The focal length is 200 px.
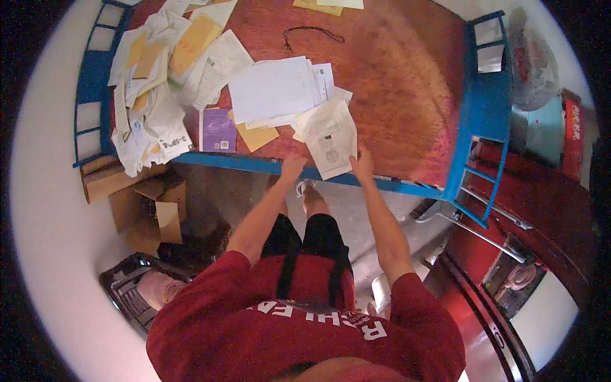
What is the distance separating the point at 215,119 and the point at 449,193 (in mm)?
1039

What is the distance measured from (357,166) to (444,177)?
1.500 feet

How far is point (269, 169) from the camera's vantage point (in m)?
0.740

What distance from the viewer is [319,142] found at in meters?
0.689

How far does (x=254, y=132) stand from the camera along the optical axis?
26.43 inches

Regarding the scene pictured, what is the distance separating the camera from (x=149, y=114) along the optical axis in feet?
1.814

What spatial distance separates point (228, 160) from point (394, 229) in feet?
2.063

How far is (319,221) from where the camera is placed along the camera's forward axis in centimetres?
66.9

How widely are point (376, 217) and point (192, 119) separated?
2.369 ft

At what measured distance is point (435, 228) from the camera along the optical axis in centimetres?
112.9

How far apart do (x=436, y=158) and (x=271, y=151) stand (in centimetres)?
66.3

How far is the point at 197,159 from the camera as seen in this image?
70.6cm

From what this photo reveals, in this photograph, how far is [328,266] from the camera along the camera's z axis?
0.522 metres

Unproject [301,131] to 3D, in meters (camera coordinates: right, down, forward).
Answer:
(-0.016, -0.196, 0.671)

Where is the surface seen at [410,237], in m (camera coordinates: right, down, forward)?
(0.803, 0.391, 1.316)

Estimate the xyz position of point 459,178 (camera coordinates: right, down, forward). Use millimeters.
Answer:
(678, -37, 669)

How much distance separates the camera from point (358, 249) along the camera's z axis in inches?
46.24

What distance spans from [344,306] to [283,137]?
572 mm
